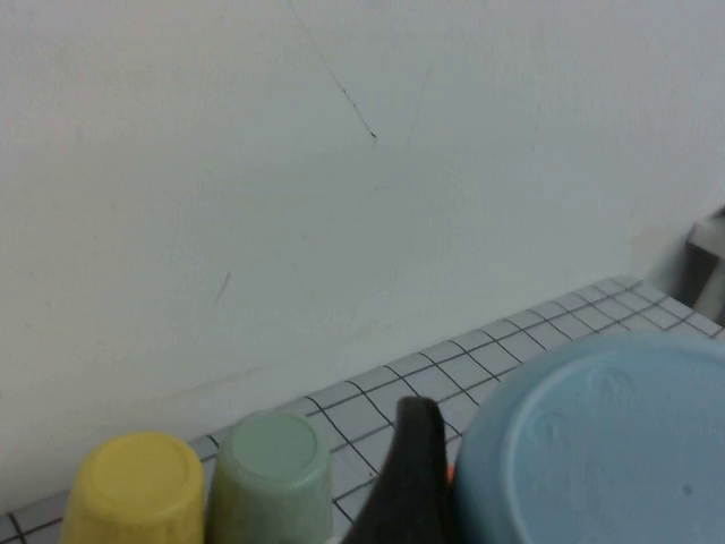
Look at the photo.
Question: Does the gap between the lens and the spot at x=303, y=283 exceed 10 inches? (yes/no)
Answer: yes

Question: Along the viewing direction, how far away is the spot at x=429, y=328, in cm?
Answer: 74.3

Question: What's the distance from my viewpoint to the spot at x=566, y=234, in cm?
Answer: 80.6

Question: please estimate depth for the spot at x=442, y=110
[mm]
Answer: 564

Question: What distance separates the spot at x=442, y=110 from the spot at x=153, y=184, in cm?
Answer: 24.8

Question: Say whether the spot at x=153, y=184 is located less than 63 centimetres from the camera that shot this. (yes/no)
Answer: yes

